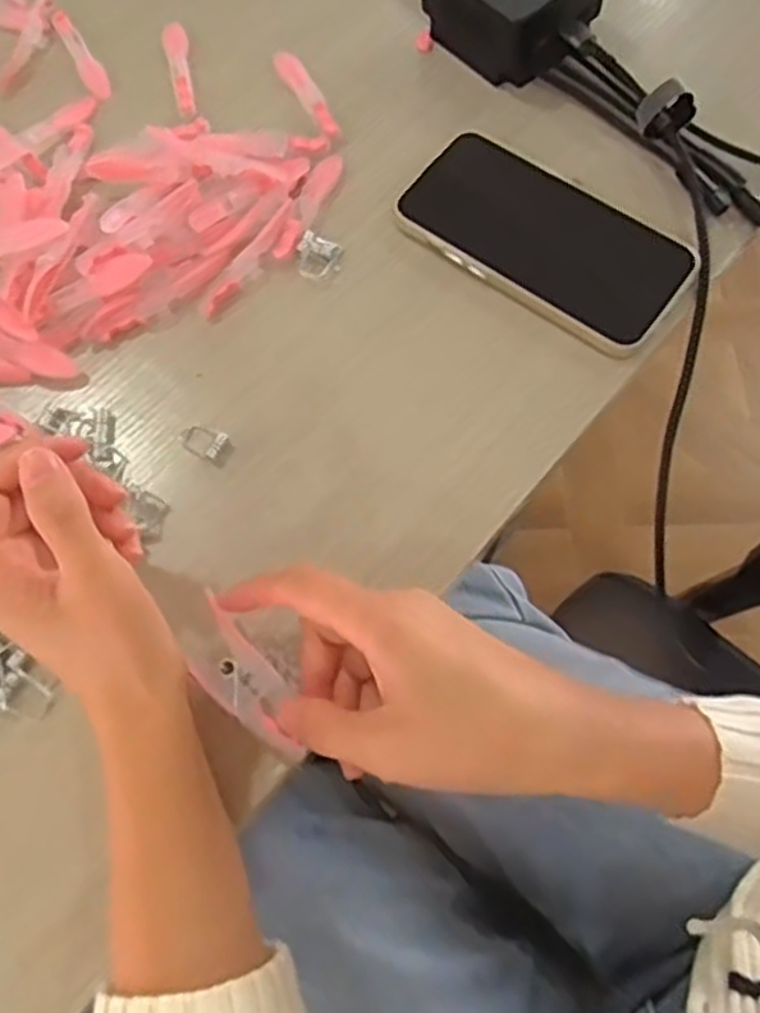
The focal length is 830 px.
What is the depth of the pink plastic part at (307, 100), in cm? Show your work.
Opposite edges: (279, 53), (338, 139)
True size ≈ 6.1 cm
Apparent size = sqrt((338 - 279)^2 + (139 - 53)^2) = 104 px
Distance from the camera = focal length * true size / apparent size = 830 * 6.1 / 104 = 48.7 cm
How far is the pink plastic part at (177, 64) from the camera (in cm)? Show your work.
Opposite edges: (172, 23), (188, 117)
True size ≈ 5.8 cm
Apparent size = sqrt((188 - 172)^2 + (117 - 23)^2) = 95 px
Distance from the camera = focal length * true size / apparent size = 830 * 5.8 / 95 = 50.7 cm
